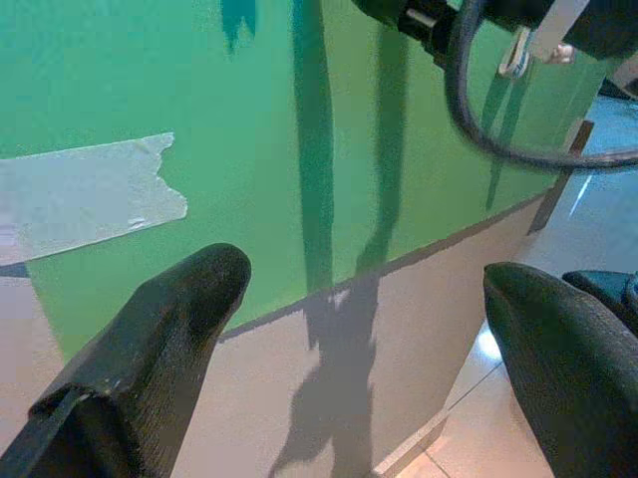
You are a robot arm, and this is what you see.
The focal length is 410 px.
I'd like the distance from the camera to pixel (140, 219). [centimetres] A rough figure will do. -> Around 20 cm
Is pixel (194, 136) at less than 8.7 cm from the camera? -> No
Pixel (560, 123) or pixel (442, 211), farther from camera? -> Pixel (560, 123)
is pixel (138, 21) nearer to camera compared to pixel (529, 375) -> No
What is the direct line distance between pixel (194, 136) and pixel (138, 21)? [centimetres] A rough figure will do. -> Around 5 cm
